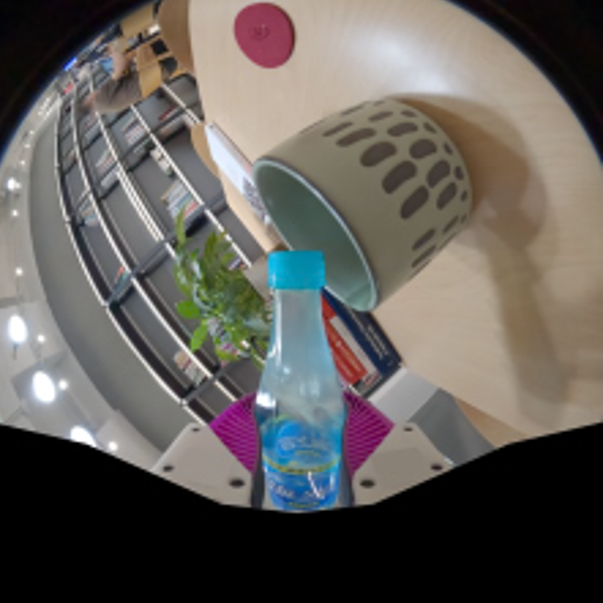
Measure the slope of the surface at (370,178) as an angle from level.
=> 87 degrees
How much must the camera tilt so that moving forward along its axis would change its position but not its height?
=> 5 degrees
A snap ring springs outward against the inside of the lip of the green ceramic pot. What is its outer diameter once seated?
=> 8.9 centimeters
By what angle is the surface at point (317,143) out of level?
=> 85 degrees
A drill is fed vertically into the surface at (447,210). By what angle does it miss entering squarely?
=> 87 degrees
